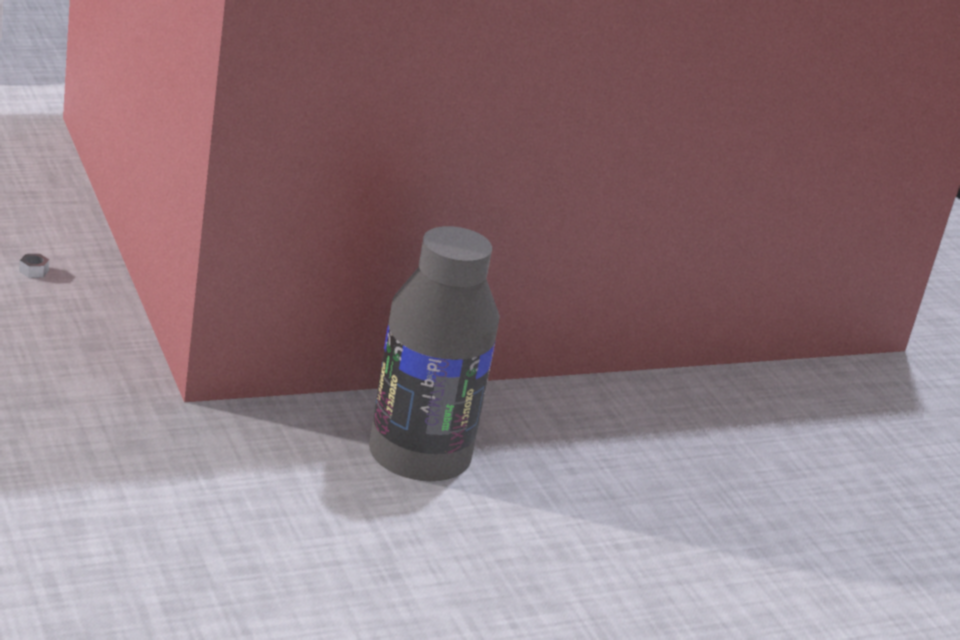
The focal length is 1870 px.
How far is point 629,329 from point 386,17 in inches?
8.91

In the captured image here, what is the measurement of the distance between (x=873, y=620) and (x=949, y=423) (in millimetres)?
186

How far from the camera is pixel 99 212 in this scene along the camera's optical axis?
3.299 ft

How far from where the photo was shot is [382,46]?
80.3cm

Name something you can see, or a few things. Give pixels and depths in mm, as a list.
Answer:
- bottle [436, 360]: 809 mm

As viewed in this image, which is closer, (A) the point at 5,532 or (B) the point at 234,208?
(A) the point at 5,532

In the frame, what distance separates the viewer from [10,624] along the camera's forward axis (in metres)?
0.72

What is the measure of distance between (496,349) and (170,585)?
9.04 inches

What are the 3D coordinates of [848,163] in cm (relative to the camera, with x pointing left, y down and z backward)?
(-18.4, -7.8, -93.4)

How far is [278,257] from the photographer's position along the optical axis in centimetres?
84.1

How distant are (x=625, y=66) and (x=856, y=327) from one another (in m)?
0.23

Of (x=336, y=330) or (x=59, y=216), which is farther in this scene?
(x=59, y=216)

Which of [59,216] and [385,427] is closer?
[385,427]

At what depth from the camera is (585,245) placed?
2.955ft

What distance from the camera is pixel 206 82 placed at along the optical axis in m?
0.80

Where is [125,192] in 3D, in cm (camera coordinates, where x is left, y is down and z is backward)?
(18.0, -6.5, -95.4)

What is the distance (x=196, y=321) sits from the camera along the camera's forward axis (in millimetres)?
843

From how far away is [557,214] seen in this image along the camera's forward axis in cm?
88.5
